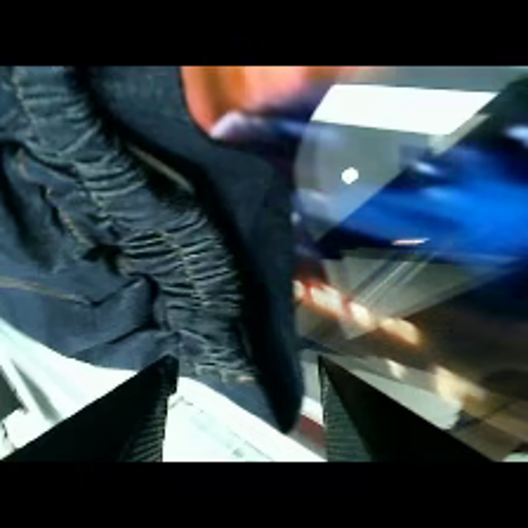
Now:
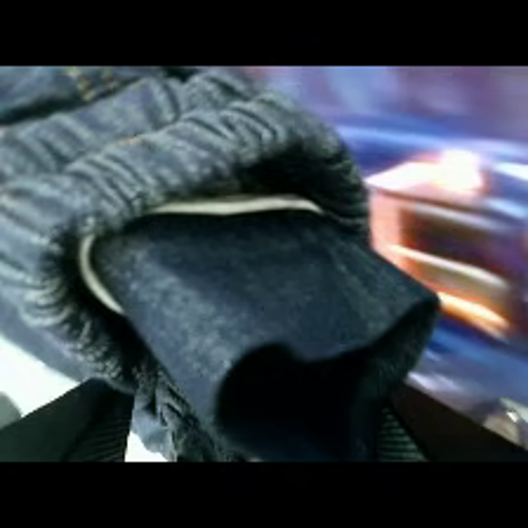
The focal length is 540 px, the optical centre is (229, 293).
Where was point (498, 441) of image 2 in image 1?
on the gripper
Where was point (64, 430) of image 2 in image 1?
on the gripper
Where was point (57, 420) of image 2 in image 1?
on the gripper
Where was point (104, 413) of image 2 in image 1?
on the gripper
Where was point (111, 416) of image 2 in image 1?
on the gripper
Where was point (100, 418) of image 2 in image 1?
on the gripper
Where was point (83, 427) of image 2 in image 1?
on the gripper
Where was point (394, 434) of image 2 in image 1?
on the gripper
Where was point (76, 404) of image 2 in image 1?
on the gripper
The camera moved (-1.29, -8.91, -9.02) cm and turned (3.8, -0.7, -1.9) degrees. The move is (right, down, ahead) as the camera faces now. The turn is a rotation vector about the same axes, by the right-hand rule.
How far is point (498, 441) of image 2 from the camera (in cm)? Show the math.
Same point in image 1: it moves with the camera, so can't triangulate
Estimated depth ≈ 9.6 cm
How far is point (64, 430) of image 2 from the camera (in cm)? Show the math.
Same point in image 1: it moves with the camera, so can't triangulate
Estimated depth ≈ 11.9 cm
